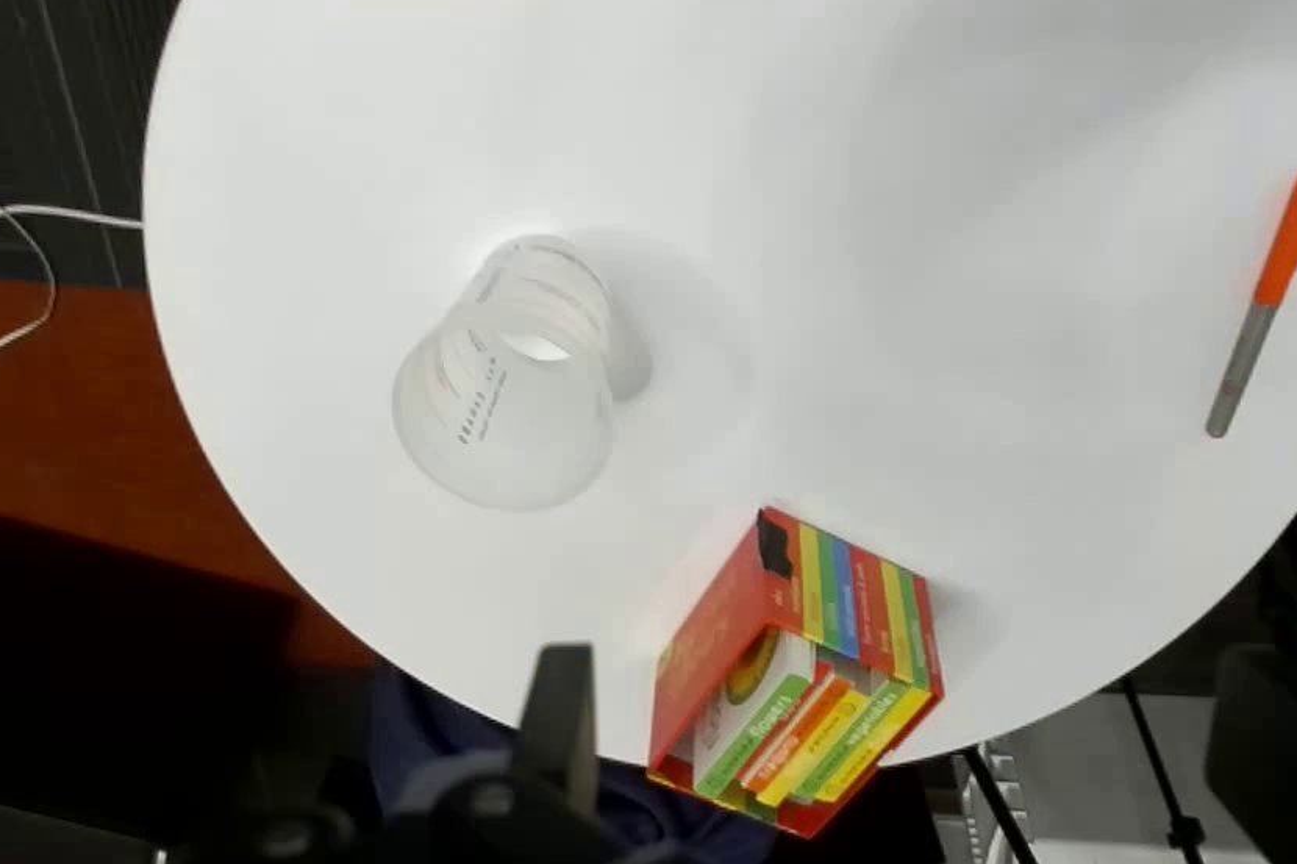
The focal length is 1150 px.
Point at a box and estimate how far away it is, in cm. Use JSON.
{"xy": [796, 677], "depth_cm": 55.4}
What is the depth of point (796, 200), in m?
0.530
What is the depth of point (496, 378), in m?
0.526
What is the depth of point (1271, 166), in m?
0.506
